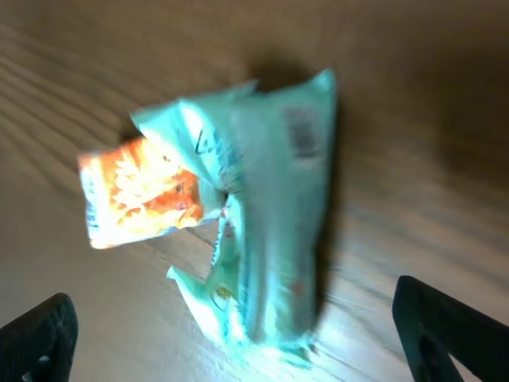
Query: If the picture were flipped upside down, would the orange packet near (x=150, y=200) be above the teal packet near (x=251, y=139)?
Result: Yes
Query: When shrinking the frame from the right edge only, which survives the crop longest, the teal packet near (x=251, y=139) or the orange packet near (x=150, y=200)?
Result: The orange packet
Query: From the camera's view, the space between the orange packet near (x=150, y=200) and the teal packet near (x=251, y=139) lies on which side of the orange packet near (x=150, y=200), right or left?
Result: Right
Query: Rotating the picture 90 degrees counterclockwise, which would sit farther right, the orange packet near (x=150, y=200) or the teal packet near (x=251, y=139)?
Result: The orange packet
